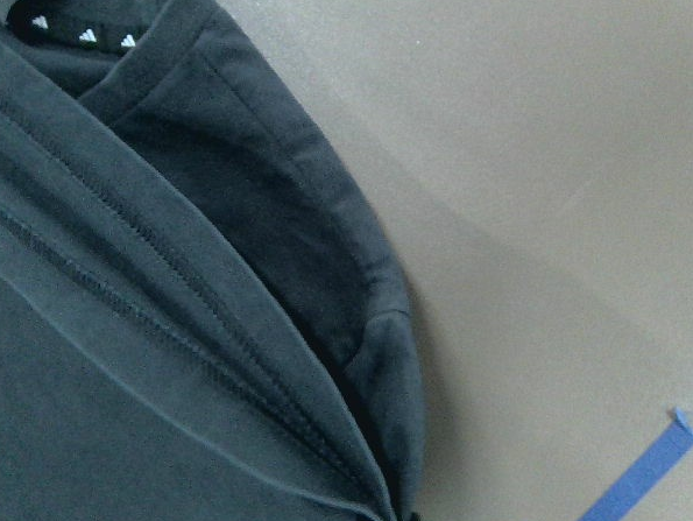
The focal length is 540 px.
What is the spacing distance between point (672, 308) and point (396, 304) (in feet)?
0.314

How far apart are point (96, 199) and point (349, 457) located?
13.0 cm

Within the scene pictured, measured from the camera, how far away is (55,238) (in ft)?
0.652

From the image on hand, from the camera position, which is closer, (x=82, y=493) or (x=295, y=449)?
(x=295, y=449)

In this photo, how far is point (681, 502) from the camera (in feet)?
0.619

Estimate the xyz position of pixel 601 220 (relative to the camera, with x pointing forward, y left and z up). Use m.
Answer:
(0.191, -0.090, 0.014)

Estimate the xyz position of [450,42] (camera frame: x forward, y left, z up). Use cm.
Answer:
(19.7, -3.8, 8.0)

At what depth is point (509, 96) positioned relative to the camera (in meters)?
0.195

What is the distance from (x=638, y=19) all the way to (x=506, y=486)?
173 millimetres

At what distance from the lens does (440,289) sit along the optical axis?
19.8cm

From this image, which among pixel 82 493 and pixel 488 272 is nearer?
pixel 488 272

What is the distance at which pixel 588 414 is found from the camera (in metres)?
0.192

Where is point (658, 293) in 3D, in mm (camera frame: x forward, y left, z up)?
(189, -109, -11)

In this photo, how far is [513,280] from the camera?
0.195m

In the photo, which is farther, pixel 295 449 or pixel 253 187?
pixel 253 187

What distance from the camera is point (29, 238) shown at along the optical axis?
0.200 metres

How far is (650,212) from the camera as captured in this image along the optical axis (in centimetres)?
18.9

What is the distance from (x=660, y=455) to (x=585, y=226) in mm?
84

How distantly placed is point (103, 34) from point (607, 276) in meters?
0.217

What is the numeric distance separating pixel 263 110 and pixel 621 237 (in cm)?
14.2

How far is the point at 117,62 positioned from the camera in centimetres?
21.6
